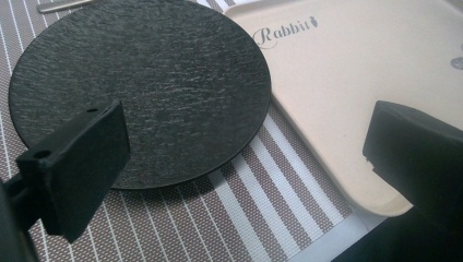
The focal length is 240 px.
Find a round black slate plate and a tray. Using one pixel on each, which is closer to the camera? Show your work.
Round black slate plate: at (158, 55), depth ~ 22.7 cm
Tray: at (356, 51), depth ~ 28.2 cm
Compare the depths: 22.7 < 28.2
Answer: round black slate plate
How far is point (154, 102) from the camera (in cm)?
20.1
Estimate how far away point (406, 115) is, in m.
0.072
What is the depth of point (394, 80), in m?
0.265
